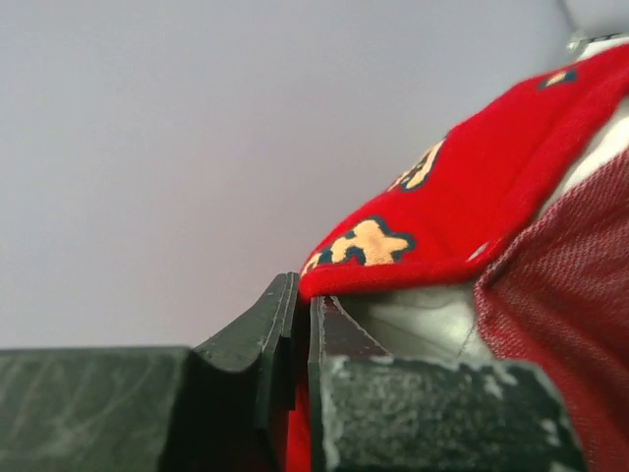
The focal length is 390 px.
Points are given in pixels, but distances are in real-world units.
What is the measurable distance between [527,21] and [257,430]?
90.2cm

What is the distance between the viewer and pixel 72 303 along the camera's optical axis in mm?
501

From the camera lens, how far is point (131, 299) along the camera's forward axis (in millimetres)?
533

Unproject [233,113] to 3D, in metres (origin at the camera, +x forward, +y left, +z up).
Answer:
(0.528, 0.109, 0.174)

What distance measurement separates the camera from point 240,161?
1.802ft

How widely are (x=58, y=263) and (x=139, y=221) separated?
10.7 cm

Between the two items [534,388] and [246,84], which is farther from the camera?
[246,84]

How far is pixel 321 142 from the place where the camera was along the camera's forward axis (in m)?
0.60

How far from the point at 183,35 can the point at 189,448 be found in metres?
0.54

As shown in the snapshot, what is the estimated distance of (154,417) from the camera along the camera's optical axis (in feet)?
0.11

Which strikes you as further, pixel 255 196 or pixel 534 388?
pixel 255 196

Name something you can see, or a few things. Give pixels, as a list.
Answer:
- white pillow [423, 315]
- pillowcase [472, 187]

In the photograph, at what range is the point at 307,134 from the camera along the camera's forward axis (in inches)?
22.95

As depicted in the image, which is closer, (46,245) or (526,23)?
(46,245)

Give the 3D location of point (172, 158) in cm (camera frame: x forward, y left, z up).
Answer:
(50.9, 18.6, 10.8)

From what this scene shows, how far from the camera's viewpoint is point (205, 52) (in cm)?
49.4

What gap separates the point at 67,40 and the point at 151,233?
240mm

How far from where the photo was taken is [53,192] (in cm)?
46.0
